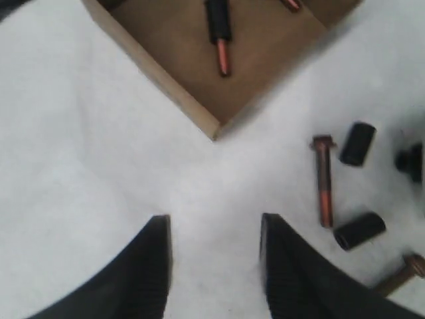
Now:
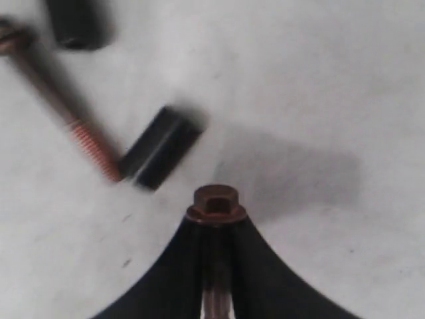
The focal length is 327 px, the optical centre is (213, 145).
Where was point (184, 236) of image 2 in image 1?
on the gripper
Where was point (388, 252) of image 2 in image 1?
[400, 302]
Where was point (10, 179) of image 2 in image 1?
[183, 181]
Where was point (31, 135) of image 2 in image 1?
[208, 159]
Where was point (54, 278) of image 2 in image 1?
[183, 256]
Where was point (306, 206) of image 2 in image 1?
[359, 257]
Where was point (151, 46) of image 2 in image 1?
[298, 133]
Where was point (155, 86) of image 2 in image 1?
[292, 155]
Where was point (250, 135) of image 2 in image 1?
[338, 202]
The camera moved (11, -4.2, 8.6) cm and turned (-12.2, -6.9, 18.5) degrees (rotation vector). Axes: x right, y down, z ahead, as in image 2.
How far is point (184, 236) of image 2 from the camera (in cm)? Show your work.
Same point in image 1: it moves with the camera, so can't triangulate
Estimated depth ≈ 9.6 cm
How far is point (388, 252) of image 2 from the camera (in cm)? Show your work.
Same point in image 1: (400, 302)
Lens distortion: small
Without the rotation = (400, 302) rotated by (12.2, 6.9, -18.5) degrees = (474, 160)
Shift in y = 160 − 252 = -92 px
Pixels from centre = 160 − 145 = 15 px
Depth = (focal length × move down − pixels from centre × move ahead) / shift = (327 × (-4.2) − 15 × 8.6) / (-92) = (-1373.4 − 129) / (-92) = -1502.4 / (-92) = 16.3 cm
